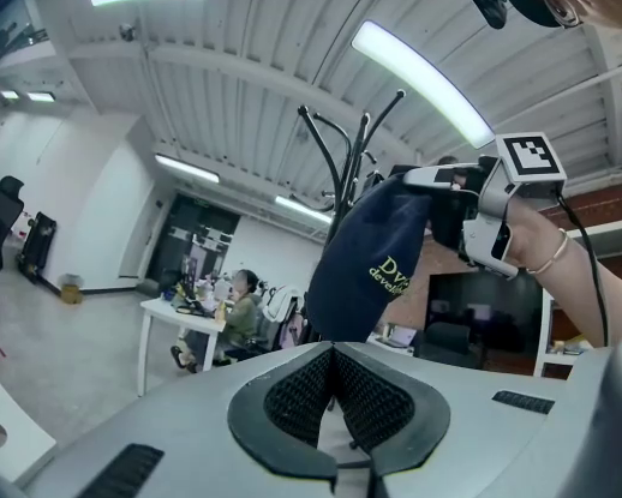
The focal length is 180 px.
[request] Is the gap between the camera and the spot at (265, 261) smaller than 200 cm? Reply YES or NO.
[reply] NO
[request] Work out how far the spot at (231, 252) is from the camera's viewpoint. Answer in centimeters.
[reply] roughly 382.7 cm
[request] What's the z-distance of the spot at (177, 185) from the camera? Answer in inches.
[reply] roughly 138.6 in
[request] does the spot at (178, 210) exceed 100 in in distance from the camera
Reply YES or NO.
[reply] YES
